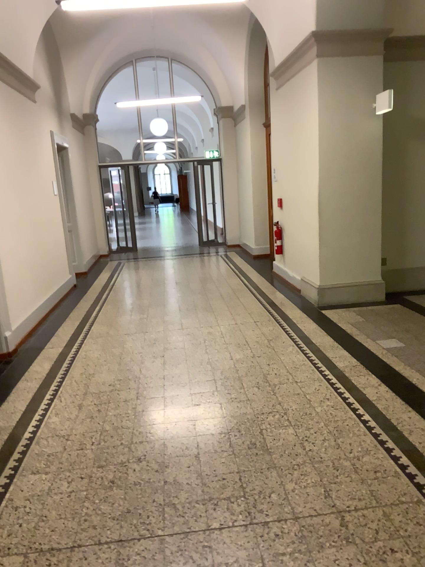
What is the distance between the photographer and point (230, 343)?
449cm

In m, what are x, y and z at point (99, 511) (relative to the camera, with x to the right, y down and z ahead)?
(-0.55, 1.11, 2.26)

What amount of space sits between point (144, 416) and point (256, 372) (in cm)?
105

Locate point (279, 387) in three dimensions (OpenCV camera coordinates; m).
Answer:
(0.49, 0.79, 3.48)

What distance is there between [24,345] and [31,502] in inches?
112

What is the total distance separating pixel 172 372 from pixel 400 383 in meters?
1.77

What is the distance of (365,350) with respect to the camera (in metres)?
4.11

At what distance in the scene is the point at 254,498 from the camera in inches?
90.0

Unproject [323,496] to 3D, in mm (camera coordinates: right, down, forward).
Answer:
(531, 1035, 2266)

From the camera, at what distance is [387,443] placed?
2.66 m

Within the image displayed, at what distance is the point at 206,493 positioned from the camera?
7.69 feet

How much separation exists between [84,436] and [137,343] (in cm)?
174

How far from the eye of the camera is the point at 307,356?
159 inches

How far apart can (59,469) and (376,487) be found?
169 centimetres

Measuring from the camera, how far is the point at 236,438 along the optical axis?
2.82 meters

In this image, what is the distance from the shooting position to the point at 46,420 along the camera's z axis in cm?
320

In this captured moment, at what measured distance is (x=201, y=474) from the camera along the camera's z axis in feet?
8.22
